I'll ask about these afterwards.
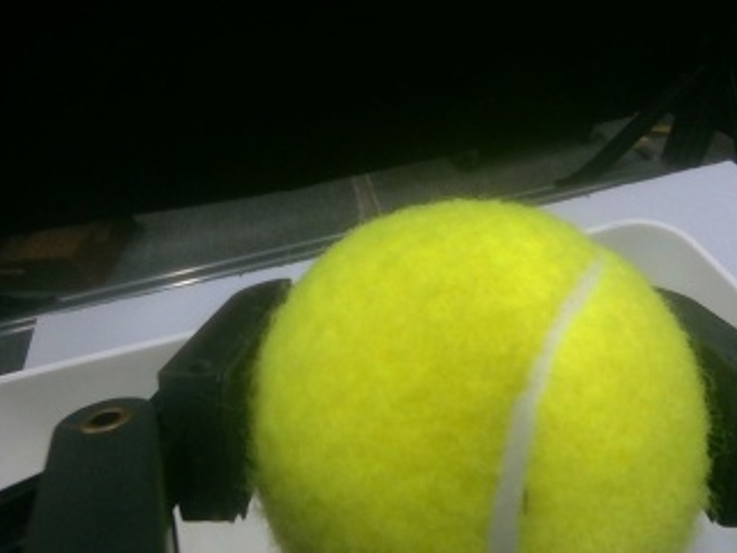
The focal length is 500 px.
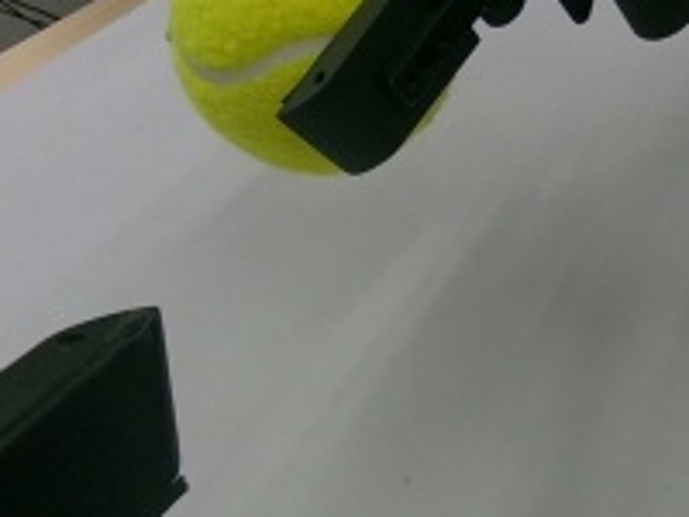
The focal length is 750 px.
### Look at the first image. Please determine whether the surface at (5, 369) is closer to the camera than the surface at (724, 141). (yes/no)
Yes.

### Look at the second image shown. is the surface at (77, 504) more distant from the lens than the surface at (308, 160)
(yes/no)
No.

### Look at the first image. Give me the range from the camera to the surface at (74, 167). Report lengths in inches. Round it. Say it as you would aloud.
Forty-two inches.

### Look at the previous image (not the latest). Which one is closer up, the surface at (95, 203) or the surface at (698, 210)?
The surface at (698, 210).

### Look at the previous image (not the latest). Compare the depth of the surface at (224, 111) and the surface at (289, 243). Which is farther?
The surface at (289, 243).

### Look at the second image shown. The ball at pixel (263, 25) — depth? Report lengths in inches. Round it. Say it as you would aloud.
Six inches.

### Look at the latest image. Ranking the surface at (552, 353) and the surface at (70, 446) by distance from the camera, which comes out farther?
The surface at (552, 353).

